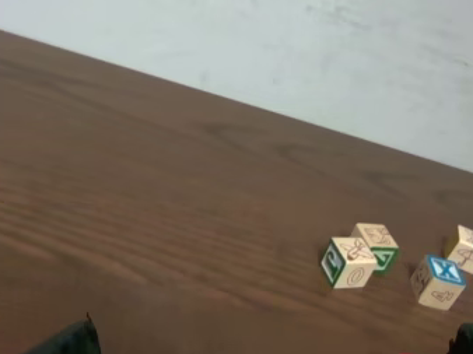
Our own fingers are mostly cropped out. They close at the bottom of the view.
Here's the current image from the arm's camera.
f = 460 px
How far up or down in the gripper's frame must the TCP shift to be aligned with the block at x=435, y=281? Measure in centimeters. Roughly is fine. 16 cm down
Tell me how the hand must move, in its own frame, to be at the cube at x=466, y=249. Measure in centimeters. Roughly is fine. 18 cm right, 17 cm down and 28 cm forward
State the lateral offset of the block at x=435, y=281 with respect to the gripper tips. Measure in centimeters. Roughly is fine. 13 cm right
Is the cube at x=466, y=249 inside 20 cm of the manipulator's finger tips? no
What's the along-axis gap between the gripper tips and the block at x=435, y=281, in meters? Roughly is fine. ~0.23 m
